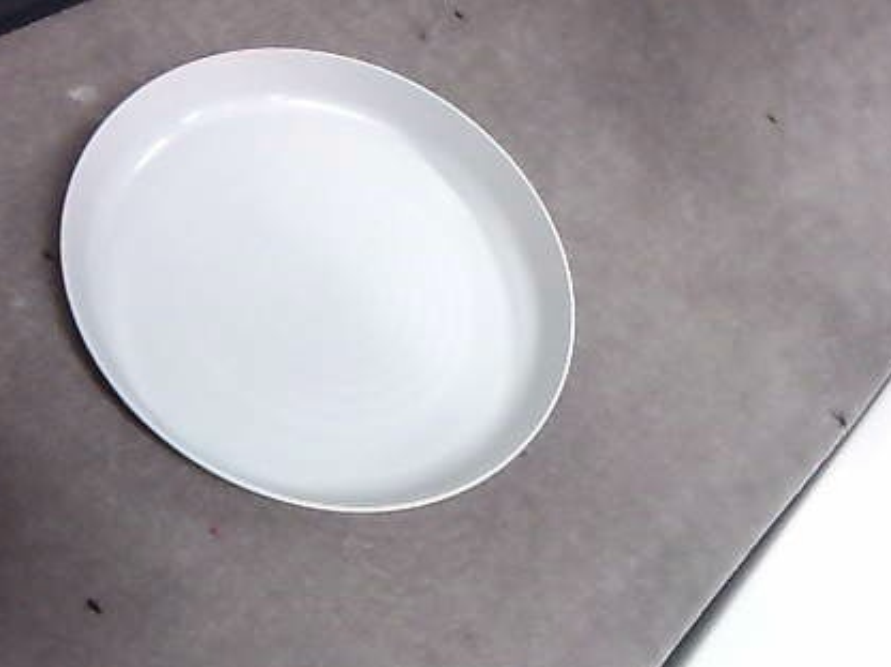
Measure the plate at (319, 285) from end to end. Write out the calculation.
Actual span ≈ 18.7 cm
Edge pixels: (79, 160), (557, 399)
Apparent span = √((557 − 79)² + (399 − 160)²) = 534 px
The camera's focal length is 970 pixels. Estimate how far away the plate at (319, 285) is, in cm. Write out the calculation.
Depth = focal length × actual span ÷ apparent span = 970 × 18.7 ÷ 534 = 34.0 cm
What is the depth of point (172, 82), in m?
0.354
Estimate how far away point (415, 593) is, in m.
0.341
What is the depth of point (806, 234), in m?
0.474
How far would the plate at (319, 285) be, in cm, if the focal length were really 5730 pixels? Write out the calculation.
Depth = focal length × actual span ÷ apparent span = 5730 × 18.7 ÷ 534 = 200.7 cm
